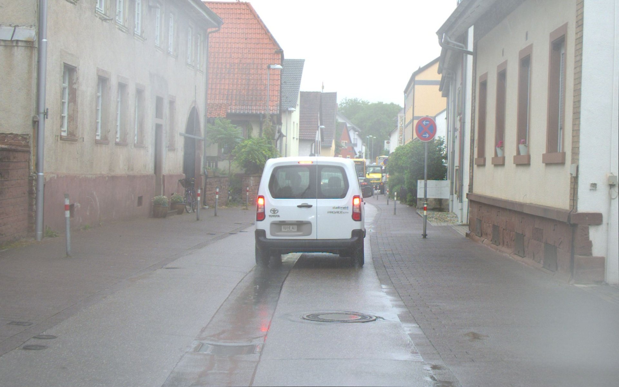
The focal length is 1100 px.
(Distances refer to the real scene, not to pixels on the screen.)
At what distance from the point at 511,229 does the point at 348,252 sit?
558cm

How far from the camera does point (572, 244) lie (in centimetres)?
1593

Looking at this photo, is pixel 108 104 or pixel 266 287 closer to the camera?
pixel 266 287

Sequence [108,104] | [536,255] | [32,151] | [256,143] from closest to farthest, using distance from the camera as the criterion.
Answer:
[536,255] → [32,151] → [108,104] → [256,143]

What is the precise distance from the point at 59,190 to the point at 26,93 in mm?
2115

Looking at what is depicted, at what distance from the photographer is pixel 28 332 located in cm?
978

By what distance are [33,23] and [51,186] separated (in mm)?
3163

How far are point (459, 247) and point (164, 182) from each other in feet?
39.3

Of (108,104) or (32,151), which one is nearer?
(32,151)

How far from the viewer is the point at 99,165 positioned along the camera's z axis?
2511 centimetres

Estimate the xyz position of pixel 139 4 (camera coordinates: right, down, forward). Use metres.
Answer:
(-4.40, -4.83, 28.99)

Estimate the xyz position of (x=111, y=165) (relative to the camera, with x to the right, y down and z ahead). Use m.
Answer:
(-4.64, -0.56, 26.18)

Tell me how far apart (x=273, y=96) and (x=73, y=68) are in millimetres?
30214

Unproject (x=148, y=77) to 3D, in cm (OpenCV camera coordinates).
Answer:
(-434, -303, 3018)

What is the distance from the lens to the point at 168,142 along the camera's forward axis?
33.8 metres

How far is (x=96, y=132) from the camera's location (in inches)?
974

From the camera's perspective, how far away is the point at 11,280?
1419 centimetres

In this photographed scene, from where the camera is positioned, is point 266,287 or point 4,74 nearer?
point 266,287

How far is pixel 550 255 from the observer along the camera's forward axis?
1753 centimetres

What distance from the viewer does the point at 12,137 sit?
21.0 metres

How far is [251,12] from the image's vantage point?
5625 cm

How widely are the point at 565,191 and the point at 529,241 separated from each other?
9.84ft

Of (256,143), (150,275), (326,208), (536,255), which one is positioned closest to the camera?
(150,275)
